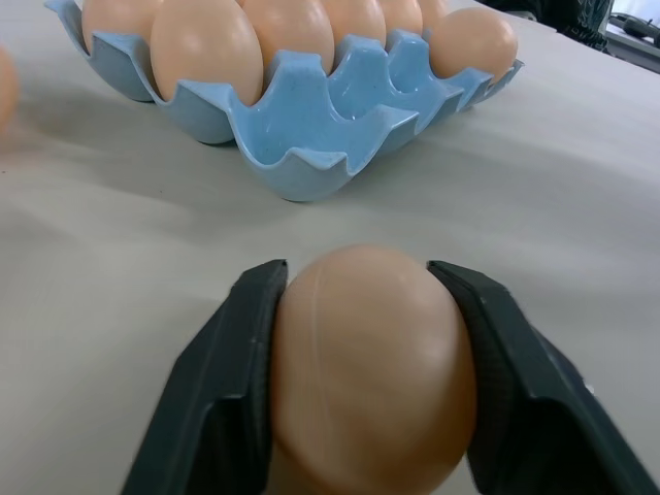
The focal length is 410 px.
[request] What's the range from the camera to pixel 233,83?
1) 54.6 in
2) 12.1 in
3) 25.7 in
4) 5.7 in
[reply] 4)
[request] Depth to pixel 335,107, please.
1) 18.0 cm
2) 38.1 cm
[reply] 1)
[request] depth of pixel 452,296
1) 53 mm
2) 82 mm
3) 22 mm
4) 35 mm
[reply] 2)
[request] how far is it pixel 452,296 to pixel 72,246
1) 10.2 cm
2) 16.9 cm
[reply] 1)
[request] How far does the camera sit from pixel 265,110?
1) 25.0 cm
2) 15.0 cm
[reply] 2)
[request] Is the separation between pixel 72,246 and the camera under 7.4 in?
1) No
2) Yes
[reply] 2)
